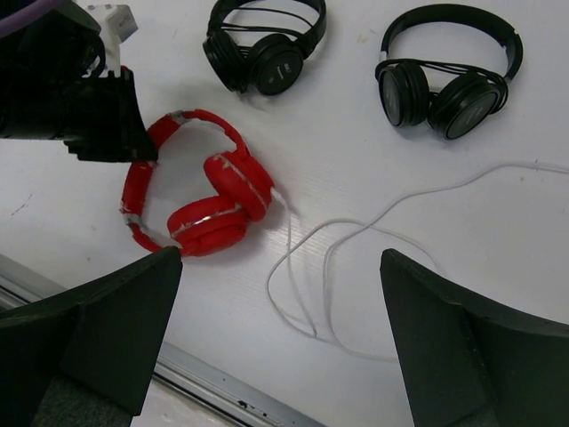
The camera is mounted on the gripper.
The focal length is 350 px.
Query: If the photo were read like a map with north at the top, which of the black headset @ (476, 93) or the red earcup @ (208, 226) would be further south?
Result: the red earcup
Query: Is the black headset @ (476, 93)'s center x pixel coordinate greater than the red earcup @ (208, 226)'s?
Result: yes
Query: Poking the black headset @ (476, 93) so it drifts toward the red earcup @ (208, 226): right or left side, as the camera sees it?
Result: right
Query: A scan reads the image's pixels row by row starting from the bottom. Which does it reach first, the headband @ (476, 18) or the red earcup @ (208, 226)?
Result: the red earcup
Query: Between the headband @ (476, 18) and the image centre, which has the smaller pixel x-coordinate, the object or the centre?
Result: the centre
